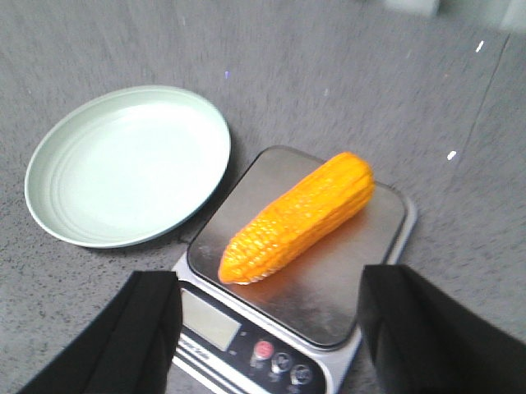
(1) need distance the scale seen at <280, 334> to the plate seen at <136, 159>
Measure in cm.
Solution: Approximately 23.2 cm
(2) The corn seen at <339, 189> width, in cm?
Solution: Approximately 4.0 cm
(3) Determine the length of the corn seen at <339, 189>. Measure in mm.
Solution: Approximately 132 mm
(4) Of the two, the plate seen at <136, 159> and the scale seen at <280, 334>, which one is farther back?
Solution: The plate
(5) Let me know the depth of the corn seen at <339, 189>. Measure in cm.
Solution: Approximately 28.2 cm
